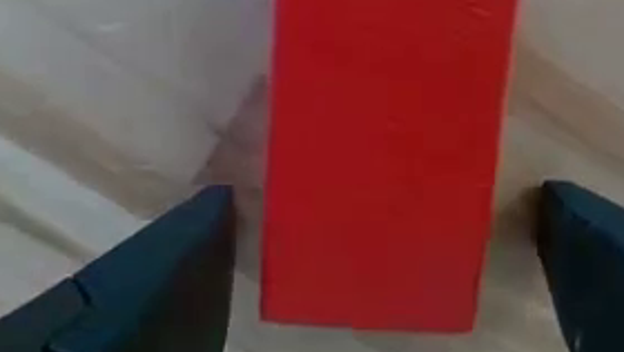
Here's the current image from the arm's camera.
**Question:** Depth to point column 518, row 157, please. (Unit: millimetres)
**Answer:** 105 millimetres

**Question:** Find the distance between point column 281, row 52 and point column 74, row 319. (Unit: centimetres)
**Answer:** 4 centimetres

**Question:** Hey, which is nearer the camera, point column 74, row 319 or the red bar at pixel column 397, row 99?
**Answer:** Point column 74, row 319

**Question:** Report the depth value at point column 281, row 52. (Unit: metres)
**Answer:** 0.09 metres

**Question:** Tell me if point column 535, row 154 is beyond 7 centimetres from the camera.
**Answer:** Yes

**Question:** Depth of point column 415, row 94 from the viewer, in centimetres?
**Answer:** 9 centimetres

